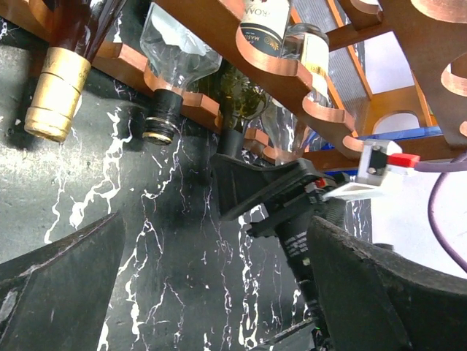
Q: left or right: which way does the wine rack at <452, 91> go to reach the bottle at <83, 18>? Return JSON.
A: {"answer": "left"}
Q: In image coordinates, must the wine rack at <452, 91> move up or down to reach the bottle at <83, 18>? Return JSON.
A: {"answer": "up"}
